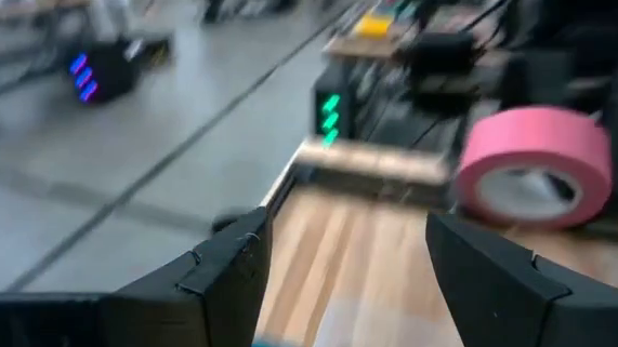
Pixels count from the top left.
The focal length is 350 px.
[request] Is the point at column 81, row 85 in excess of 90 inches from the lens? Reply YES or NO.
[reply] YES
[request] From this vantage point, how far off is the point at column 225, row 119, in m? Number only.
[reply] 2.965
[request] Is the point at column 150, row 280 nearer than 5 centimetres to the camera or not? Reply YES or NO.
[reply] NO
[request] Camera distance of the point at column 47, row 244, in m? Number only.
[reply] 1.820
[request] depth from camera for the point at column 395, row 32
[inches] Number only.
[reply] 80.1
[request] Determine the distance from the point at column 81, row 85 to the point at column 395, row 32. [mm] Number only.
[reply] 2754
